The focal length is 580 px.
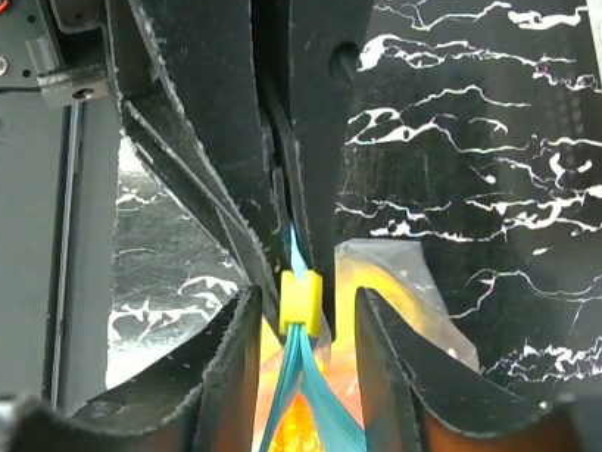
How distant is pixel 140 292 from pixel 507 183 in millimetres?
261

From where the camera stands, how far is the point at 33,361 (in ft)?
1.250

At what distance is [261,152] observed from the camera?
0.401ft

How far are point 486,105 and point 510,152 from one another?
3.7 centimetres

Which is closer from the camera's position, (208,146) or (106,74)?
(208,146)

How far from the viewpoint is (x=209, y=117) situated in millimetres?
112

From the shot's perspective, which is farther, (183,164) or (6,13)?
(6,13)

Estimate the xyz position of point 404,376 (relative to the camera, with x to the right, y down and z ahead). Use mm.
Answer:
(16, 23, 88)

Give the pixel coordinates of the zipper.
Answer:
(315, 410)

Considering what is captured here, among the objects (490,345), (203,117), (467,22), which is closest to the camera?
(203,117)

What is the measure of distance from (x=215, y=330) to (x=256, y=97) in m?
0.050

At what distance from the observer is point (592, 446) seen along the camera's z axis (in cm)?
3.3

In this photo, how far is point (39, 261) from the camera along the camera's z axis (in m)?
0.390

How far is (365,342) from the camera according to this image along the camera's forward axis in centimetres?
12.8

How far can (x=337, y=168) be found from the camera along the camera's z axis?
0.133m

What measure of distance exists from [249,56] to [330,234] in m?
0.050

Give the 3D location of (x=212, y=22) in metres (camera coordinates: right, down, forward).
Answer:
(-0.015, -0.035, 0.099)

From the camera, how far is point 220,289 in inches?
15.27

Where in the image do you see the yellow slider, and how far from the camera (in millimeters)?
(301, 302), 134 millimeters
